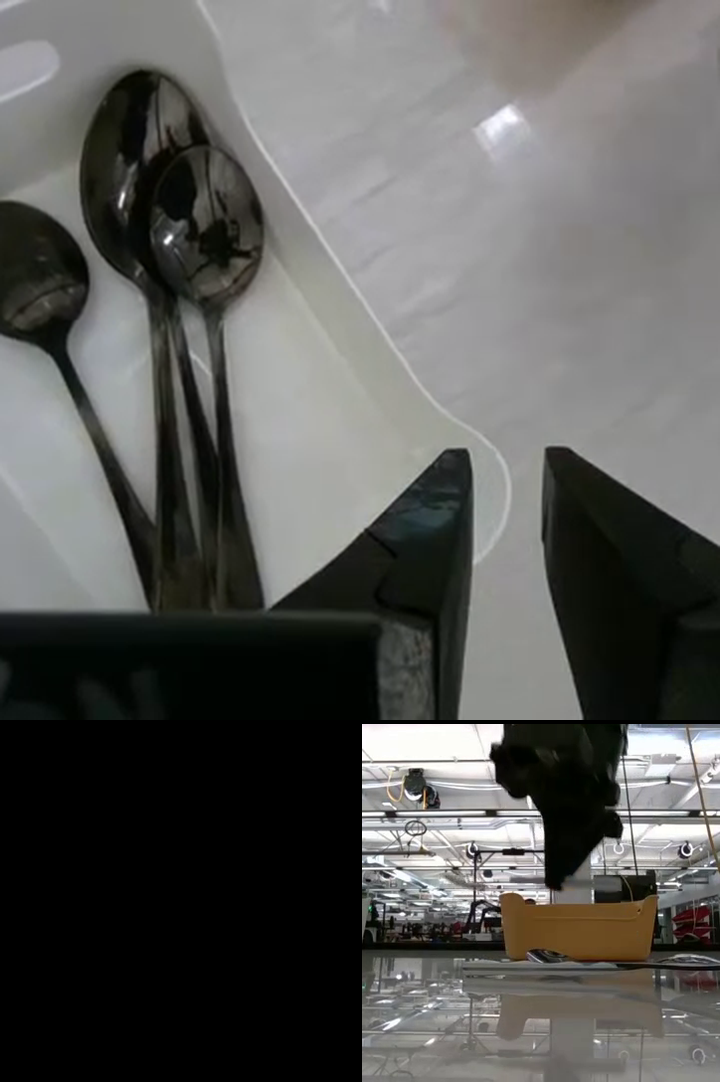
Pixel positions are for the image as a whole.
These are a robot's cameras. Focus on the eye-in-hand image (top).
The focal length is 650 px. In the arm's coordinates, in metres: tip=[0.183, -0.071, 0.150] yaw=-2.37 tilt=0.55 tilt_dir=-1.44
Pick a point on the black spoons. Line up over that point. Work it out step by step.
Black spoons: at (174, 223)
Where the gripper would land: (327, 448)
Error right in the image ≈ -0.058 m
Error up in the image ≈ 0.077 m
Image right, in the arm's axes = (cos(yaw), sin(yaw)) = (cos(-2.37), sin(-2.37)) = (-0.717, -0.697)
Image up, in the arm's axes = (-sin(yaw), cos(yaw)) = (0.697, -0.717)
Move = error right × image right + error up × image up = -0.058 × (-0.717, -0.697) + 0.077 × (0.697, -0.717) = (0.095, -0.015) m
Goal = tip + move = (0.183, -0.071) + (0.095, -0.015) = (0.278, -0.086) m
Length of the move = √(0.095² + (-0.015)²) = 0.096 m
Lined up to begin with (within 0.02 m)? 0.096 ≥ 0.02, so no
